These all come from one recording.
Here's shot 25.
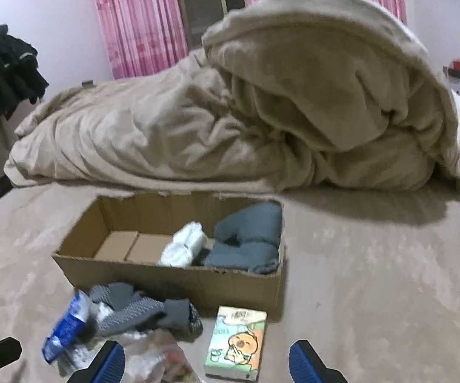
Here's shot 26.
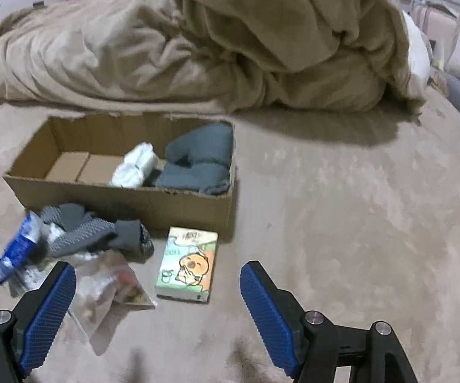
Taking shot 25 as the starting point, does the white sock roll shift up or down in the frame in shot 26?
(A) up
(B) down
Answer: A
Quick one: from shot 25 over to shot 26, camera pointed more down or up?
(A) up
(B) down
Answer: B
